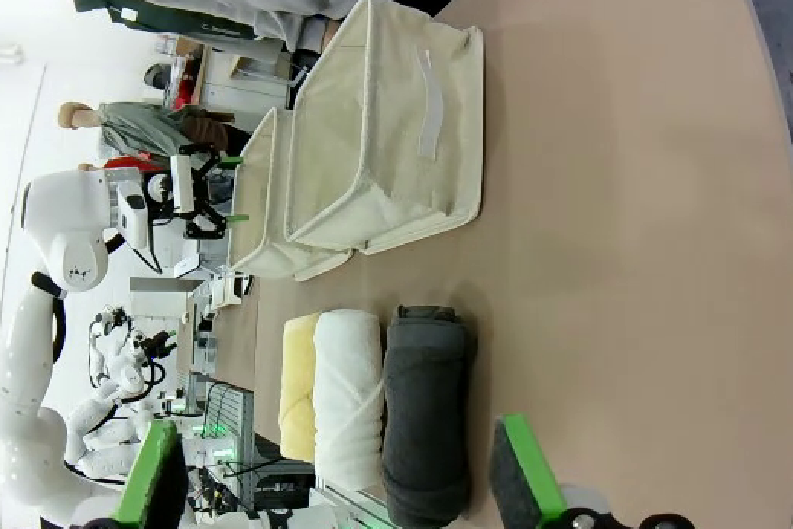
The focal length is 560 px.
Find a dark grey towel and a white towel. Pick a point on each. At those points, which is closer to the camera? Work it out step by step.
Dark grey towel: at (427, 467), depth ≈ 46.8 cm
White towel: at (349, 384), depth ≈ 64.1 cm
Comparison: 46.8 < 64.1
Closer: dark grey towel
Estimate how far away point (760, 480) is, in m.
0.236
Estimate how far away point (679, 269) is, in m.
0.312
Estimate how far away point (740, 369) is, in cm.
26.2
